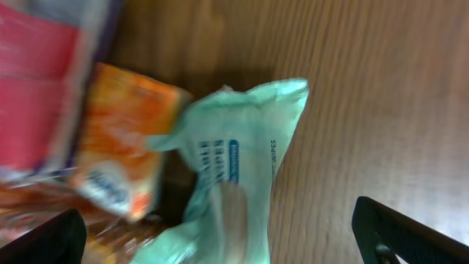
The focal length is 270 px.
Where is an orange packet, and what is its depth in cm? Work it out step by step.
Position in the image: (135, 105)
Endpoints: (104, 208), (144, 76)
Apparent size = √((144 - 104)² + (208 - 76)²) = 138 px
Physical size ≈ 7.7 cm
Distance from the camera = focal length × physical size / apparent size = 270 × 7.7 / 138 = 15.1 cm
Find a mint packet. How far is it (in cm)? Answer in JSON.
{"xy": [232, 136], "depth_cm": 13.3}
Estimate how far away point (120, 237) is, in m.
0.15
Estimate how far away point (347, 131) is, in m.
0.14
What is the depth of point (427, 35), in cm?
13.0
